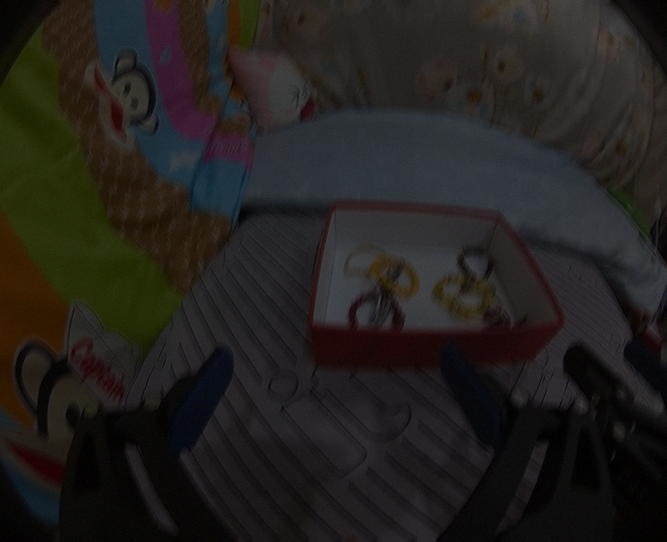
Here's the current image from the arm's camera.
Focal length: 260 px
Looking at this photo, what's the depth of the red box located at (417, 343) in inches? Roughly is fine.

Approximately 7 inches

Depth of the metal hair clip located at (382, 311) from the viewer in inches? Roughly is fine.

Approximately 10 inches

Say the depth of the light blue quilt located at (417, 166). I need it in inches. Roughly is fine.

Approximately 19 inches

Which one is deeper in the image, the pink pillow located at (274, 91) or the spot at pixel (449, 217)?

The pink pillow located at (274, 91)

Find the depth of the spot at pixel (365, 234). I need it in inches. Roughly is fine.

Approximately 13 inches

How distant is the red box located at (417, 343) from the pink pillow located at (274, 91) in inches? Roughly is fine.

Approximately 34 inches

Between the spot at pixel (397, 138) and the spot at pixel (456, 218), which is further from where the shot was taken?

The spot at pixel (397, 138)

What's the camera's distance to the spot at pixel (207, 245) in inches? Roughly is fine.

Approximately 14 inches

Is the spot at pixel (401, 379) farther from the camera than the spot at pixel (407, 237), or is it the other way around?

The spot at pixel (407, 237)

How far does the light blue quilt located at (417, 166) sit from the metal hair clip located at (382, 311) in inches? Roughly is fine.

Approximately 14 inches

